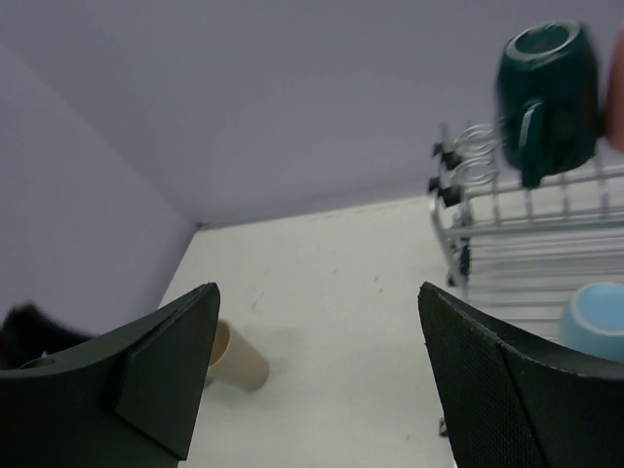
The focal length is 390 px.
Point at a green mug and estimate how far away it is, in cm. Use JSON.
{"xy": [547, 80], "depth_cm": 28.7}
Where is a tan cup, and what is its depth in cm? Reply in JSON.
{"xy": [237, 365], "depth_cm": 58.1}
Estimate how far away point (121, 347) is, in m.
0.085
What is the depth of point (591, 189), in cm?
59.0
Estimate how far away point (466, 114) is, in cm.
62.0
